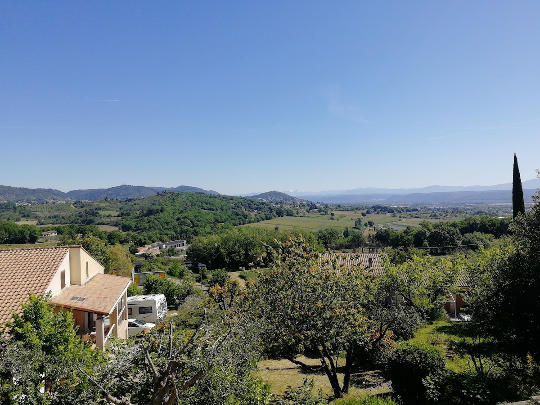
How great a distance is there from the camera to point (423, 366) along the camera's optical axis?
9.51 meters

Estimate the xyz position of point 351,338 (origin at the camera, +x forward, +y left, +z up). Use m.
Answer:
(10.24, -2.76, -4.59)

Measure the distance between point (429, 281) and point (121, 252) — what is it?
38979 millimetres

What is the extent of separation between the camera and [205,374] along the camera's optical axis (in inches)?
212

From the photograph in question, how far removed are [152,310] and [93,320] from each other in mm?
10957

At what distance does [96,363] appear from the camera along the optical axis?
18.9 feet

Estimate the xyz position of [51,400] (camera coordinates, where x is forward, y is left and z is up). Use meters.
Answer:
(5.16, 3.72, -3.37)

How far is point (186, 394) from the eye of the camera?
551cm

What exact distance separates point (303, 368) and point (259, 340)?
296 inches

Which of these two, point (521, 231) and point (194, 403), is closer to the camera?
point (194, 403)

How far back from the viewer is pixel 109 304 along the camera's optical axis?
1203 centimetres

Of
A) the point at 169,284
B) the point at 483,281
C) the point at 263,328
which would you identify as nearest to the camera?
the point at 263,328

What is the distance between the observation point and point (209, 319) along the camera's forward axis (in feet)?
30.1

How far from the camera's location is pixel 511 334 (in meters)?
9.88

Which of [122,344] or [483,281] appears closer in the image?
[122,344]

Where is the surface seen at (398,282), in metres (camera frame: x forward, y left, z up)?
(21.36, -9.03, -5.66)

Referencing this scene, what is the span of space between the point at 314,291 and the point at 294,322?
124 cm

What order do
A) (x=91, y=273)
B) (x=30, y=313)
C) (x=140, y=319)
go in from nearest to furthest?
(x=30, y=313), (x=91, y=273), (x=140, y=319)

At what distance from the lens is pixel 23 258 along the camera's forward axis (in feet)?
40.5

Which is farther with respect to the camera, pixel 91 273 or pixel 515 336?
pixel 91 273

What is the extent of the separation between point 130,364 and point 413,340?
11.8 meters

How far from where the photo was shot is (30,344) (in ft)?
19.4

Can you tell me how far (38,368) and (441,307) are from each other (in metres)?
24.6
